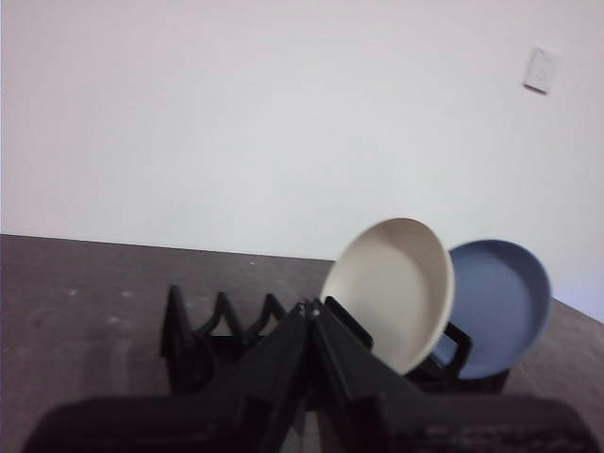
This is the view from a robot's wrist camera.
(1) How far is the surface at (155,374) from me, looking through this camera?
Solution: Roughly 42.9cm.
(2) Can you tell how far the surface at (429,243) is from the camera?
Solution: Roughly 48.0cm.
(3) Are the camera and the surface at (585,418) separated by more than 20cm? (Y/N)
Solution: Y.
(4) what depth is the surface at (130,40) at
Solution: Roughly 65.5cm.
(5) Which of these is closer to the viewer: the surface at (197,183) or the surface at (427,326)?
Solution: The surface at (427,326).
(6) For this image, determine the depth of the surface at (298,175).
Solution: Roughly 82.7cm.
(7) From the surface at (155,374), how far is the surface at (298,175)?
Solution: Roughly 48.8cm.
(8) I need the actual distance from the surface at (427,326) to the surface at (197,183), not the on-screen one.
Solution: Roughly 48.5cm.
